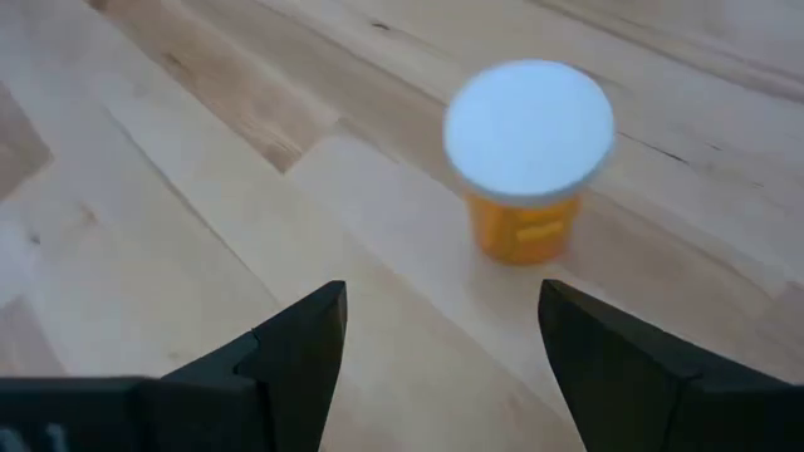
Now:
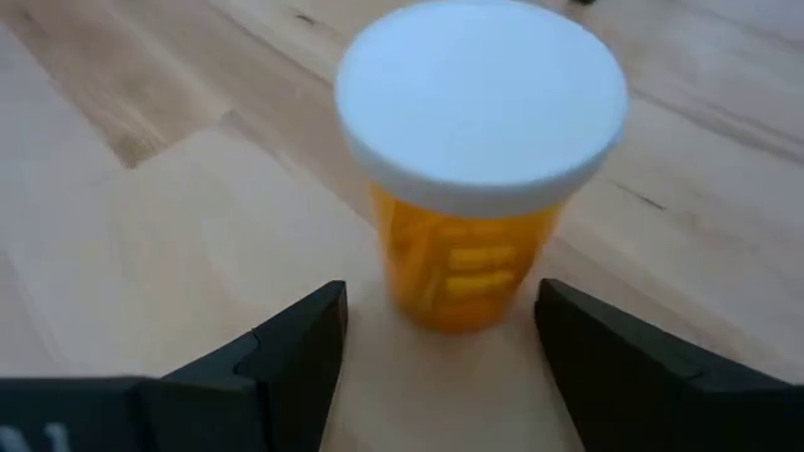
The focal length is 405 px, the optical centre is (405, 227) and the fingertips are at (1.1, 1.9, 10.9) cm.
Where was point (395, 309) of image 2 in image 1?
[481, 253]
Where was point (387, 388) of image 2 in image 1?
[482, 305]
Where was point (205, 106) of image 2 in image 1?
[320, 116]
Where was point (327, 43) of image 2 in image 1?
[404, 47]
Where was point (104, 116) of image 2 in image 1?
[253, 134]
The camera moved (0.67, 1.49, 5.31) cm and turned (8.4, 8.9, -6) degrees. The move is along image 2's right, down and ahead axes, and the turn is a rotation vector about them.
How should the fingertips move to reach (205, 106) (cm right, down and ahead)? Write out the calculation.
Same point in image 1: (320, 116)
Lens distortion: small
With the camera's turn undone = (320, 116) rotated by (-8.4, -8.9, 6) degrees = (265, 163)
Disparity in x = 265 - 205 = 60 px
Pixels from centre = 265 - 405 = -140 px
Depth = (focal length * move right - pixels from centre * move ahead) / disparity = (405 * 0.67 - (-140) * 5.31) / 60 = (271.35 - (-743.4)) / 60 = 1014.75 / 60 = 16.9 cm
Right of the camera = (x - centre x) * depth / focal length = (205 - 405) * 16.9 / 405 = -8.3 cm
Down from the camera = (y - centre y) * depth / focal length = (106 - 227) * 16.9 / 405 = -5.0 cm
Offset = (right, down, depth) - fingertips = (-8.3, -5.0, 16.9) - (1.1, 1.9, 10.9) = (-9.4, -6.9, 6.0) cm
Would closing now pinch that exact spot? no
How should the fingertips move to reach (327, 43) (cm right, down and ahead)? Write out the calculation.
Same point in image 1: (404, 47)
Lens distortion: small
With the camera's turn undone = (404, 47) rotated by (-8.4, -8.9, 6) degrees = (357, 111)
Disparity in y = 111 - 43 = 68 px
Pixels from centre = 111 - 227 = -116 px
Depth = (focal length * move down - pixels from centre * move ahead) / disparity = (405 * 1.49 - (-116) * 5.31) / 68 = (603.45 - (-615.96)) / 68 = 1219.41 / 68 = 17.9 cm
Right of the camera = (x - centre x) * depth / focal length = (327 - 405) * 17.9 / 405 = -3.4 cm
Down from the camera = (y - centre y) * depth / focal length = (43 - 227) * 17.9 / 405 = -8.1 cm
Offset = (right, down, depth) - fingertips = (-3.4, -8.1, 17.9) - (1.1, 1.9, 10.9) = (-4.5, -10.0, 7.0) cm
Would closing now pinch that exact spot? no
